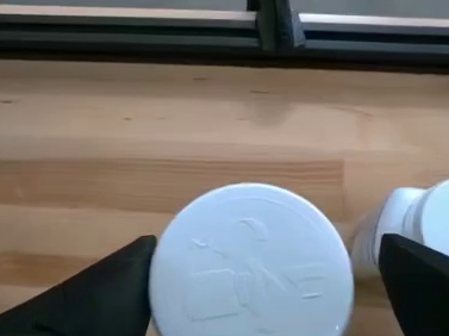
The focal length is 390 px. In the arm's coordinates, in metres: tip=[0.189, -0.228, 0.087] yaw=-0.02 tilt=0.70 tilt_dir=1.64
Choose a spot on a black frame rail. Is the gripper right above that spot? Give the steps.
Black frame rail: at (280, 23)
Spot straight below the gripper: (276, 249)
Gap right in the picture ≈ 0.007 m
Gap up in the picture ≈ 0.142 m
Picture right, in the arm's axes = (cos(yaw), sin(yaw)) = (cos(-0.02), sin(-0.02)) = (1.000, -0.020)
Picture up, in the arm's axes = (-sin(yaw), cos(yaw)) = (0.020, 1.000)
Move = gap right × picture right + gap up × picture up = 0.007 × (1.000, -0.020) + 0.142 × (0.020, 1.000) = (0.010, 0.142) m
New position = tip + move = (0.189, -0.228) + (0.010, 0.142) = (0.199, -0.086) m
Length of the move = √(0.010² + 0.142²) = 0.142 m
Lined up (within 0.02 m)? 0.142 ≥ 0.02, so no
